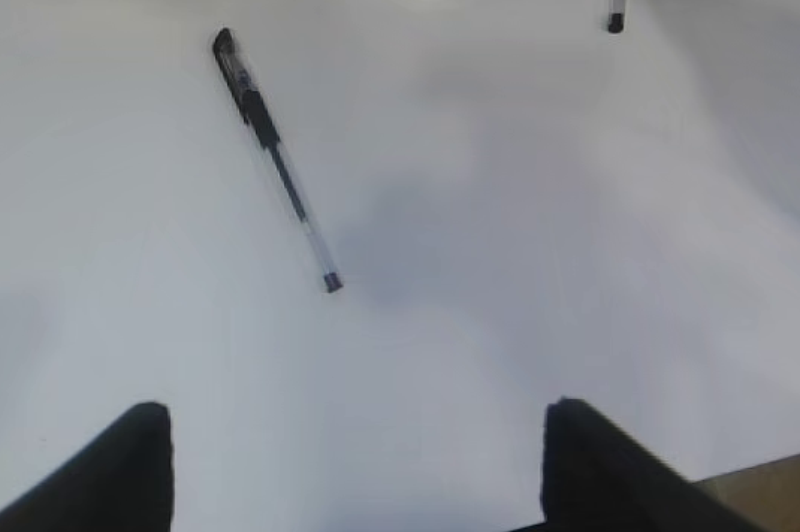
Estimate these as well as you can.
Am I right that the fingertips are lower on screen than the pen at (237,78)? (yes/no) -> Yes.
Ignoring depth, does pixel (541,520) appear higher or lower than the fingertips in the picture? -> Lower.
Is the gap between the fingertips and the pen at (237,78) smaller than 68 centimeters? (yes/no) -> Yes.
